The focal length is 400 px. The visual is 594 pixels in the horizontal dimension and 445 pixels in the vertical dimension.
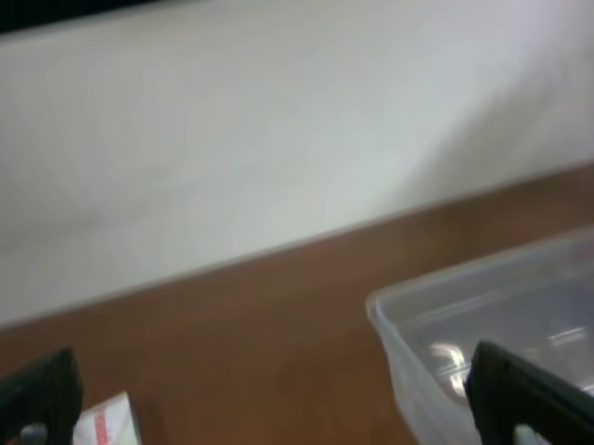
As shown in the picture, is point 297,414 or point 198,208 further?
point 198,208

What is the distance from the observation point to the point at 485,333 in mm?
370

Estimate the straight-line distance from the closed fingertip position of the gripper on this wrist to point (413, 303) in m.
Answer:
0.273

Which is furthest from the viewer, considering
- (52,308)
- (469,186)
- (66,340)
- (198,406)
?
(469,186)

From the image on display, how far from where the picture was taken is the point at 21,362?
1.620ft

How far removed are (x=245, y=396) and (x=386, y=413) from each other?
0.130 metres

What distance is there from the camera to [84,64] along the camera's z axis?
518mm

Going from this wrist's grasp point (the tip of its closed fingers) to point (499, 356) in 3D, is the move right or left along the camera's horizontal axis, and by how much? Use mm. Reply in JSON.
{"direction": "right", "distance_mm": 48}

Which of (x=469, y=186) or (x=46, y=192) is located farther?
(x=469, y=186)

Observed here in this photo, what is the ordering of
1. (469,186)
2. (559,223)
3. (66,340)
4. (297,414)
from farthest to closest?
(469,186) > (559,223) > (66,340) > (297,414)

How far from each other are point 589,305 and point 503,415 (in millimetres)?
373

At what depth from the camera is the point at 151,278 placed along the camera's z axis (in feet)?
2.081

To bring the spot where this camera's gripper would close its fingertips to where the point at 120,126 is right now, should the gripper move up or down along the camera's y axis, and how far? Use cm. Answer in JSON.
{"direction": "up", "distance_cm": 16.9}

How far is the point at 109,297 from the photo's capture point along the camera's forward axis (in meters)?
0.616

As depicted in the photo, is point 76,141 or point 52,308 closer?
point 76,141

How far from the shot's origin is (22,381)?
0.072m

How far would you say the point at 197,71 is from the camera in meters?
0.553

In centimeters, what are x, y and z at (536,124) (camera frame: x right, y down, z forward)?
(40.7, -16.8, 69.9)

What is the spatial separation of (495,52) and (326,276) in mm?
445

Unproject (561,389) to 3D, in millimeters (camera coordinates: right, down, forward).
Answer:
(46, 29, 71)

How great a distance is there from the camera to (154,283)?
24.89 inches

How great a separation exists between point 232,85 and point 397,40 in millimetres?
256

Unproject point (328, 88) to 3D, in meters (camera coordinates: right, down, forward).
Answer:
(0.046, -0.200, 0.601)

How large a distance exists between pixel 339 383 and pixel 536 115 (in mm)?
590

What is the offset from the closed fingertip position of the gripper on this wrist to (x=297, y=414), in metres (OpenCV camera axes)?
(0.006, 0.132, 0.250)

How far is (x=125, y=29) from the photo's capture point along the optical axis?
0.517 metres

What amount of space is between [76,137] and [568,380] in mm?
617
